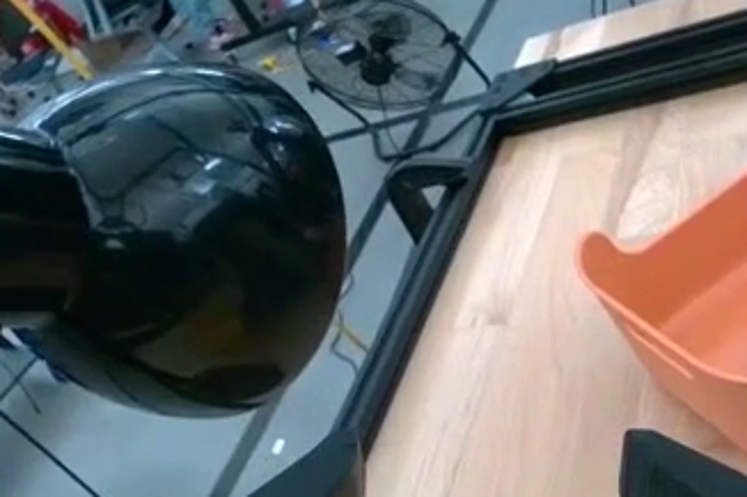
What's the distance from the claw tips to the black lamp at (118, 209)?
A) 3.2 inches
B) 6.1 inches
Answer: B) 6.1 inches
